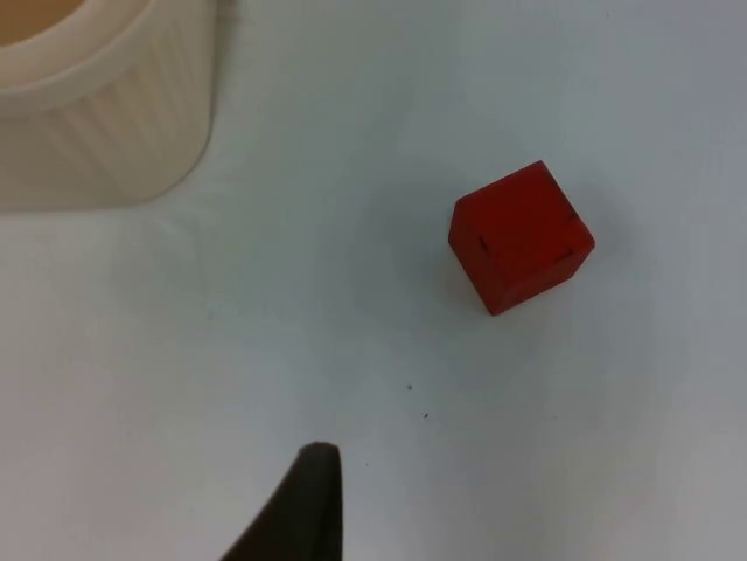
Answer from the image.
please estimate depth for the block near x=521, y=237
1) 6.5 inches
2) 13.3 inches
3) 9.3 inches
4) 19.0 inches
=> 2
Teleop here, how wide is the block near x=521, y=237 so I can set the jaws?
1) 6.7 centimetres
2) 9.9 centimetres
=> 1
